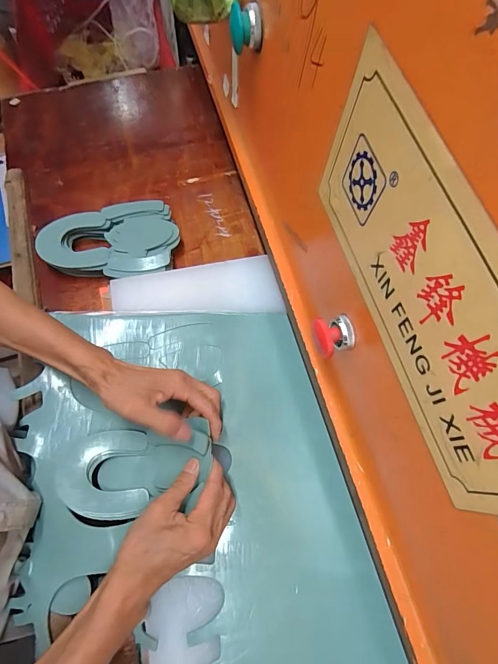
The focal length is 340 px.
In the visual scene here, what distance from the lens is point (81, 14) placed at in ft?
3.313

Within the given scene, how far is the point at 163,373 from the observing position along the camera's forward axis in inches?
14.66

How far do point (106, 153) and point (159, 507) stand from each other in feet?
2.027

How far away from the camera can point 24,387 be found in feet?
1.376

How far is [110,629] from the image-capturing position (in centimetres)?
27.0

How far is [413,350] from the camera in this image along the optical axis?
0.753ft

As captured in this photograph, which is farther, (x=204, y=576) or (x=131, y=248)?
(x=131, y=248)

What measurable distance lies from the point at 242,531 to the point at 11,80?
1.017 metres

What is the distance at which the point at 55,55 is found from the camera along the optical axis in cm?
96.8

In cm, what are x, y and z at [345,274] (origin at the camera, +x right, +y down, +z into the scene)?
(14.8, -8.6, 54.2)

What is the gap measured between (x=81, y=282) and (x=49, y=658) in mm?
464

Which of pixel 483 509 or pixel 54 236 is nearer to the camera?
pixel 483 509

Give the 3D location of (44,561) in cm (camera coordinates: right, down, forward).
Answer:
(-23.6, 26.5, 36.7)

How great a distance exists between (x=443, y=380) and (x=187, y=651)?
0.388 metres

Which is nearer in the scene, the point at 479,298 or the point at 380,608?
the point at 479,298

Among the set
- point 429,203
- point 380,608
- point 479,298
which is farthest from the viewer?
point 380,608

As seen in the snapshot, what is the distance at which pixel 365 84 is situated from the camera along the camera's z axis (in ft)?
0.737

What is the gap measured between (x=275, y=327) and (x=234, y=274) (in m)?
0.110

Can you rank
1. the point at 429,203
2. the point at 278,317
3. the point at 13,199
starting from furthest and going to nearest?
the point at 13,199, the point at 278,317, the point at 429,203

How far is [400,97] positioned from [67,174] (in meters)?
0.611

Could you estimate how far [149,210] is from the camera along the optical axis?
0.569 m

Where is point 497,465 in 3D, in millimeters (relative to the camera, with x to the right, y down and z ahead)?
(132, 72, 181)

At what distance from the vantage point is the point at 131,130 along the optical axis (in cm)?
70.0
